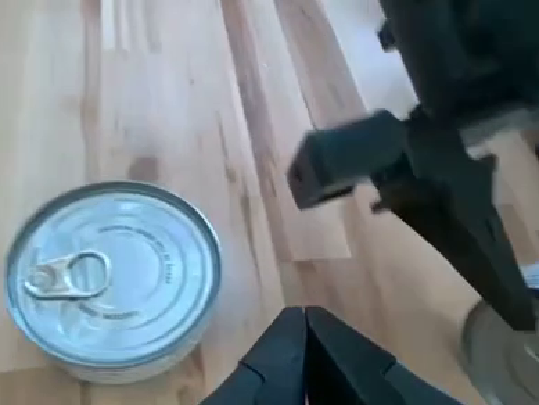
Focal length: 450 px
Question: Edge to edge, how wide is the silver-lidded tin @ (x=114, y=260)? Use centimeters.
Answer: 8.3 centimeters wide.

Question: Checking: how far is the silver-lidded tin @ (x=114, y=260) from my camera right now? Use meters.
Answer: Close to 0.189 meters.

